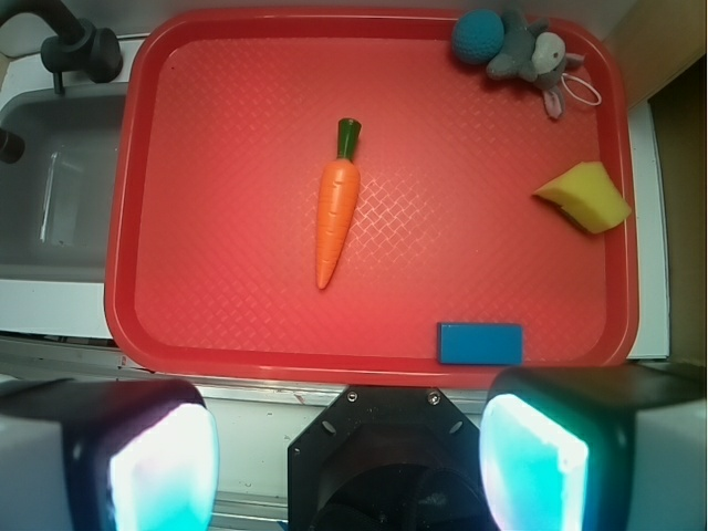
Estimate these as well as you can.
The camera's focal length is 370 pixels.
[request] Range to the tray at pixel (x=222, y=321)? I need it in centimeters.
[reply] That's 29.4 cm.
[request] Measure how far the carrot at pixel (x=335, y=217) and the tray at pixel (x=222, y=321) are from each other. I need it in centimeters.
[reply] 12.3 cm
[request] How far away does the carrot at pixel (x=335, y=217) sit from the point where this was shot? I need it in centimeters.
[reply] Close to 28.6 cm.
[request] Distance of the spot at (x=618, y=107) from the lens? I need it in centimeters.
[reply] 29.1 cm or so.
[request] If I'm looking through this camera, how far away is the spot at (x=570, y=356)? I need it in centimeters.
[reply] It's roughly 28.4 cm from the lens.
